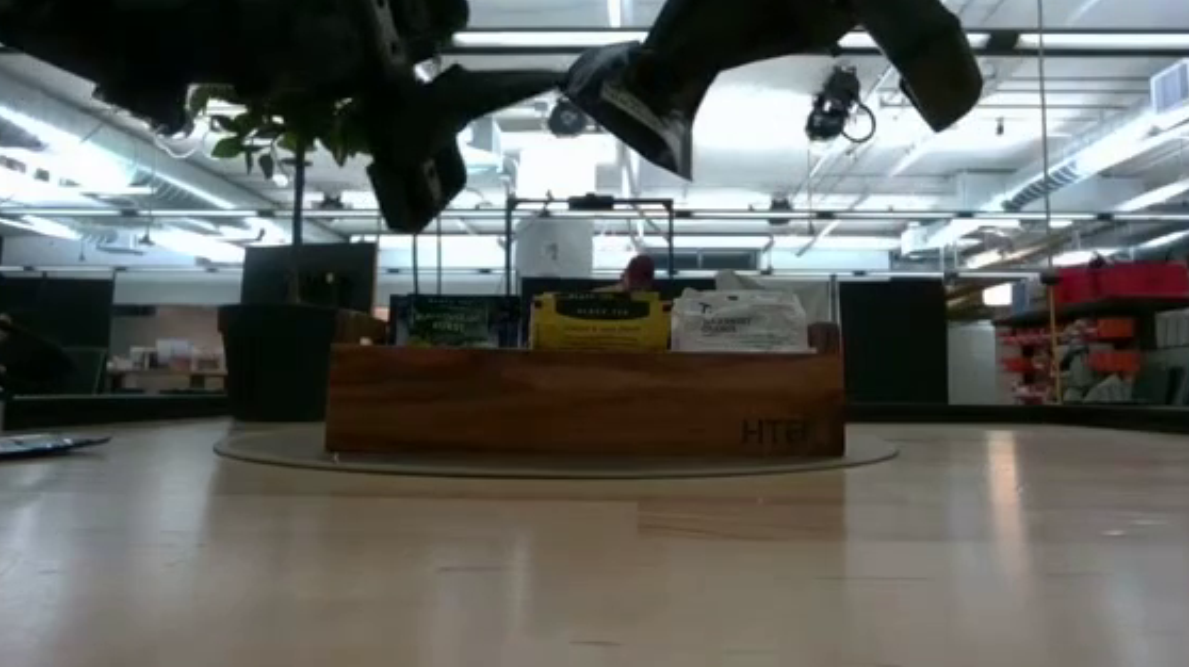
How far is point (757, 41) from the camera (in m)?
0.279
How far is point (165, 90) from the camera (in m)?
0.335
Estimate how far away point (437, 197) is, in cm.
35.1
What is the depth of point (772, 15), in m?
0.272
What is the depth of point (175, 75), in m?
0.321
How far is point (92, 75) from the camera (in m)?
0.348
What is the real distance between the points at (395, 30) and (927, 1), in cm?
22.5
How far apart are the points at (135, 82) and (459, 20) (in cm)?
15.2
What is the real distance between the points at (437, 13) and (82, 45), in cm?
16.4
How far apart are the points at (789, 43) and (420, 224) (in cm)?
18.4
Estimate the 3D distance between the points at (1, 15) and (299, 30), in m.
0.153
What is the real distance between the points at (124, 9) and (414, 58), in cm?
12.2
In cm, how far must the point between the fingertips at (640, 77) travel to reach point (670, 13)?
2.9
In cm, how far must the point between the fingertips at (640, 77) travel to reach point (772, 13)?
6.0
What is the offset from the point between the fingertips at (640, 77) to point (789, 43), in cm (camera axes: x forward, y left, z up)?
-1.8, -6.0, 0.8
